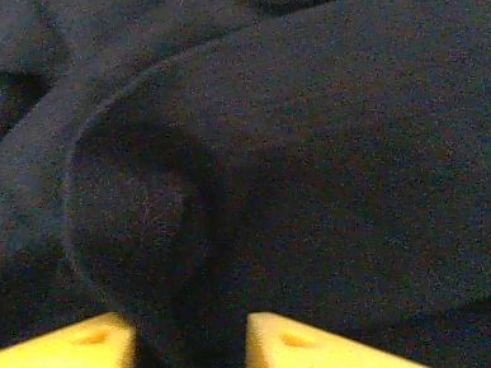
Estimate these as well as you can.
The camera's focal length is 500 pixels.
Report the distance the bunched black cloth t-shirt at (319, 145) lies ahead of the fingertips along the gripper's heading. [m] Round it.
Close to 0.03 m.

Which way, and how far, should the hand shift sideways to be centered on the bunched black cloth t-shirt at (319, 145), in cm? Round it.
My estimate is 3 cm to the right.

